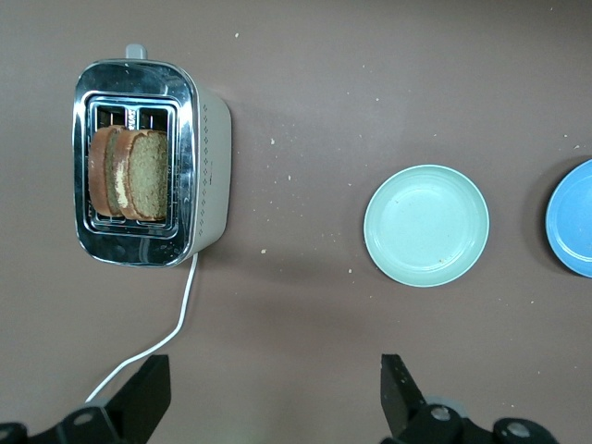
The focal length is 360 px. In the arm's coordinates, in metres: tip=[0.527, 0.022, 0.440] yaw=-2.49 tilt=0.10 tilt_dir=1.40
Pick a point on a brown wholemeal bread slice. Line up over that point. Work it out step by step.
Brown wholemeal bread slice: at (141, 156)
Where the gripper would land: (313, 220)
Error right in the picture ≈ -0.183 m
Error up in the picture ≈ 0.104 m
Picture right, in the arm's axes = (cos(yaw), sin(yaw)) = (cos(-2.49), sin(-2.49)) = (-0.795, -0.606)
Picture up, in the arm's axes = (-sin(yaw), cos(yaw)) = (0.606, -0.795)
Move = error right × picture right + error up × picture up = -0.183 × (-0.795, -0.606) + 0.104 × (0.606, -0.795) = (0.209, 0.028) m
Target = tip + move = (0.527, 0.022) + (0.209, 0.028) = (0.736, 0.050) m
Length of the move = √(0.209² + 0.028²) = 0.211 m
Lined up before the move (within 0.02 m)? 0.211 ≥ 0.02, so no
